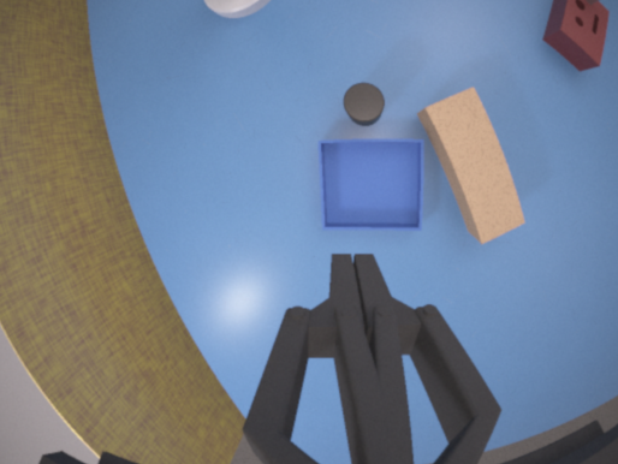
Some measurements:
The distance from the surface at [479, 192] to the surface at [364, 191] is 4.5 inches.
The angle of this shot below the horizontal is 69 deg.
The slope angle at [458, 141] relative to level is 0 deg.
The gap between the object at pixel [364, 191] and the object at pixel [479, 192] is 0.4 inches.
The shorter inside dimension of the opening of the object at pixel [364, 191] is 3.3 inches.
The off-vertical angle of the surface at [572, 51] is 1 deg.
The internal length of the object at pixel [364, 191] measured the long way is 3.8 inches.
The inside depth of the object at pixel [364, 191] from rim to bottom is 0.7 inches.
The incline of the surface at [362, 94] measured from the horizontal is 0 deg.
